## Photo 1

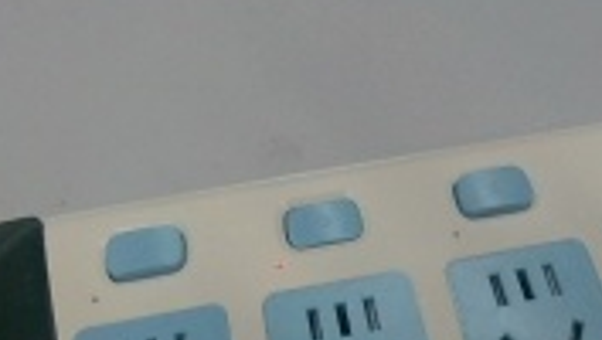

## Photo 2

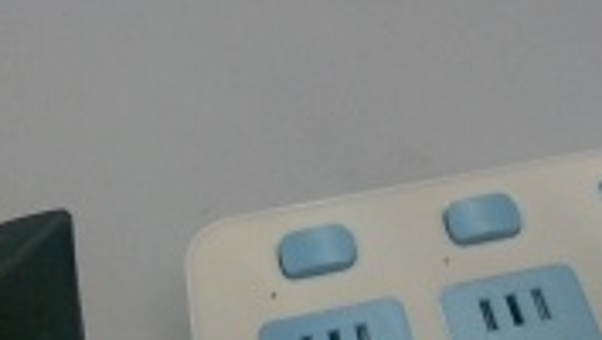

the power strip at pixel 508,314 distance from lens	16.6 cm.
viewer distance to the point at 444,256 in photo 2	17.7 cm.
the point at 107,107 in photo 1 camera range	23.8 cm.
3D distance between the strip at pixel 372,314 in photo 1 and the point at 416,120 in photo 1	8.3 cm.
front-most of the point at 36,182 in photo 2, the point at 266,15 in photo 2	The point at 36,182 in photo 2.
